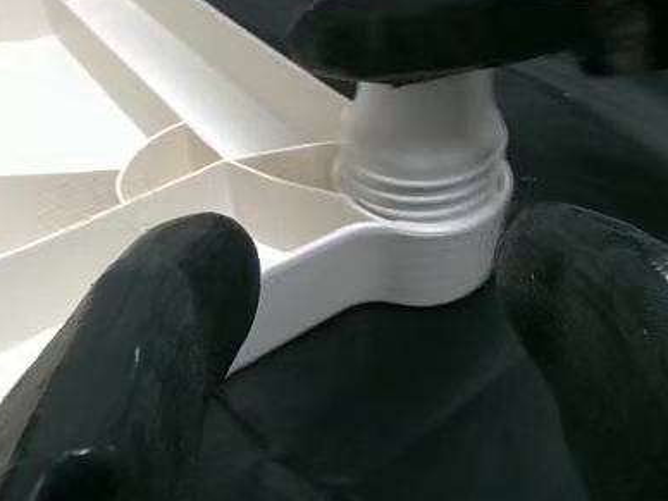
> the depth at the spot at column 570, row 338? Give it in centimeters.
Around 7.5 cm.
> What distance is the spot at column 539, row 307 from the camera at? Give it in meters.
It's about 0.084 m away.
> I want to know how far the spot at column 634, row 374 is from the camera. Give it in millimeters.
It's roughly 63 mm from the lens.
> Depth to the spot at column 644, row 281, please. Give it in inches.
The camera is 2.6 in from the spot at column 644, row 281.
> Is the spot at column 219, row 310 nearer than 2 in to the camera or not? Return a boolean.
false
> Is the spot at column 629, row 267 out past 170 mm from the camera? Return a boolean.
false
